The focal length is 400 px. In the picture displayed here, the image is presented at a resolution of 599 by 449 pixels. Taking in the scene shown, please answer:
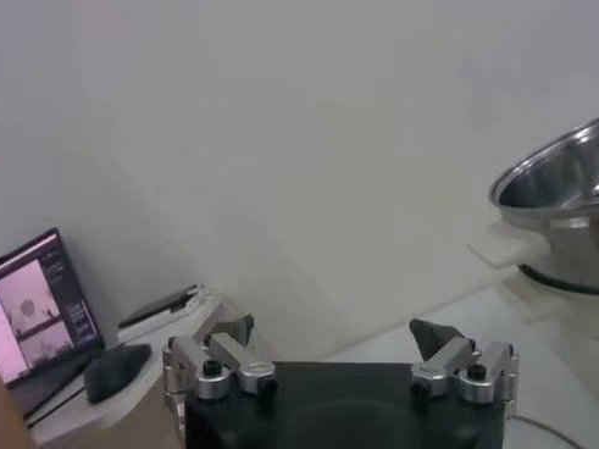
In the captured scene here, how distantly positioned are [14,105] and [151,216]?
1.073 feet

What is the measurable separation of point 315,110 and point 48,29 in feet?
1.632

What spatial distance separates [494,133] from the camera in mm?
624

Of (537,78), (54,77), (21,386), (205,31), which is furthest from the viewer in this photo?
(21,386)

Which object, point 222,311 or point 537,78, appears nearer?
point 537,78

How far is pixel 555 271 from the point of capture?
321 millimetres

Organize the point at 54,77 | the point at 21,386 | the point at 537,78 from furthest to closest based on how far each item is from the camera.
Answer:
1. the point at 21,386
2. the point at 54,77
3. the point at 537,78

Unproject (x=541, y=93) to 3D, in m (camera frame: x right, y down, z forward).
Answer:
(0.373, -0.202, 0.599)

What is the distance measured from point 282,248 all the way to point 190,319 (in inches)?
7.71

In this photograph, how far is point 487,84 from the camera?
2.003ft

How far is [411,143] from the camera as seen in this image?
649 millimetres

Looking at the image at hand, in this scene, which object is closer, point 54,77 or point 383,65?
point 383,65

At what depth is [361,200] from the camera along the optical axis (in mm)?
682

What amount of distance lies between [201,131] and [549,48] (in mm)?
569

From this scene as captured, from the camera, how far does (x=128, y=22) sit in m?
0.695

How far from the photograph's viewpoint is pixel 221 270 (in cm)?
75.3

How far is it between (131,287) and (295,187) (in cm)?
38.6

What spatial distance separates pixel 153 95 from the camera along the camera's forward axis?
0.711 m

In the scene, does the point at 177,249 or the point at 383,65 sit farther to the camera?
the point at 177,249

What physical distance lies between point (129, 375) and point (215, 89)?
46.0 centimetres

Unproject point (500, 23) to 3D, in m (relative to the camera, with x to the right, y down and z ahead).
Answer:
(0.304, -0.303, 0.589)

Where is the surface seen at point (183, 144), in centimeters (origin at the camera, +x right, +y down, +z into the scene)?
(-20.4, -14.1, 71.8)

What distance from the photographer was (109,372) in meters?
0.498
